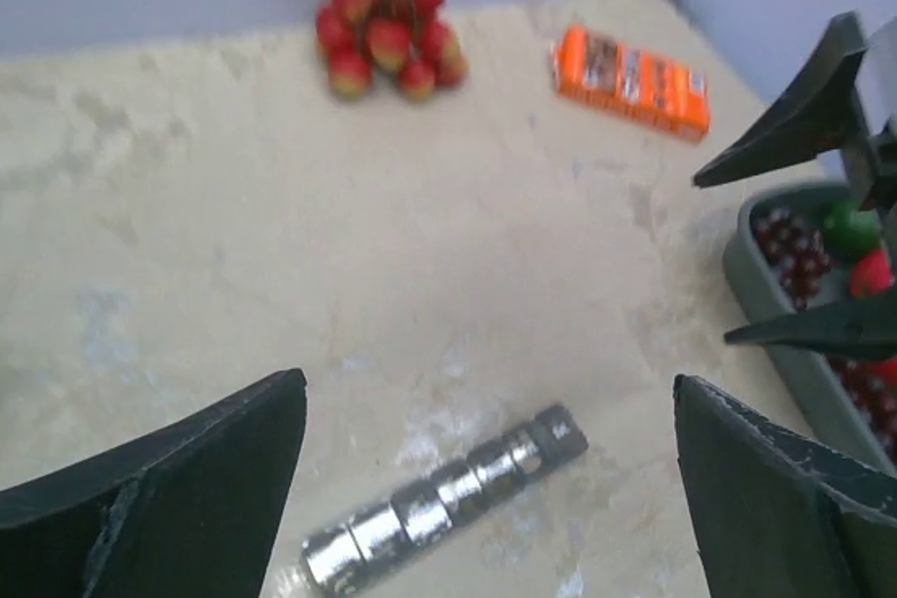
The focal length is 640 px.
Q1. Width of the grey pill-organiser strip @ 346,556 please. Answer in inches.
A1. 1.5

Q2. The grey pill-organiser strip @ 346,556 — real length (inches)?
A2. 7.8

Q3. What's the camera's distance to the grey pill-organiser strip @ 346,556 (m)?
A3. 0.384

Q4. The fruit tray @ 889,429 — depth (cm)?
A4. 50.6

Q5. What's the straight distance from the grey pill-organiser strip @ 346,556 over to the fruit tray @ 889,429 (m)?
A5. 0.424

